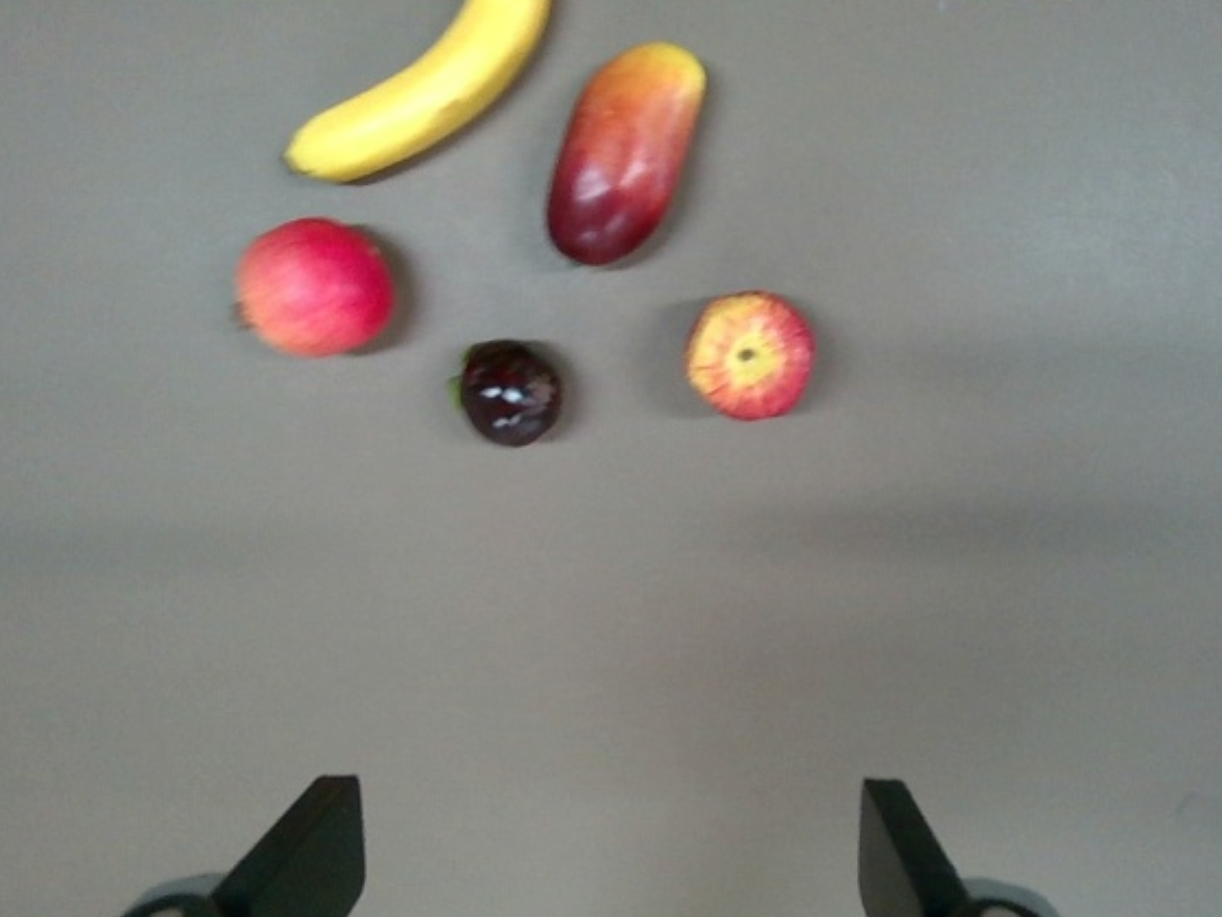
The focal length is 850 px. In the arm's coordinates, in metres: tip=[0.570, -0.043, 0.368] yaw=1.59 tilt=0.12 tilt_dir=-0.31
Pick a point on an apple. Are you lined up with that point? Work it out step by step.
Apple: at (753, 356)
Spot straight below the gripper: (670, 480)
Gap right in the image: about 0.047 m
Gap up in the image: about 0.077 m
Image right, in the arm's axes = (cos(yaw), sin(yaw)) = (cos(1.59), sin(1.59)) = (-0.019, 1.000)
Image up, in the arm's axes = (-sin(yaw), cos(yaw)) = (-1.000, -0.019)
Move = gap right * image right + gap up * image up = 0.047 * (-0.019, 1.000) + 0.077 * (-1.000, -0.019) = (-0.078, 0.046) m
Target = tip + move = (0.570, -0.043) + (-0.078, 0.046) = (0.492, 0.003) m
Distance to move = sqrt((-0.078)^2 + 0.046^2) = 0.091 m
Lined up (within 0.02 m)? 0.091 >= 0.02, so no
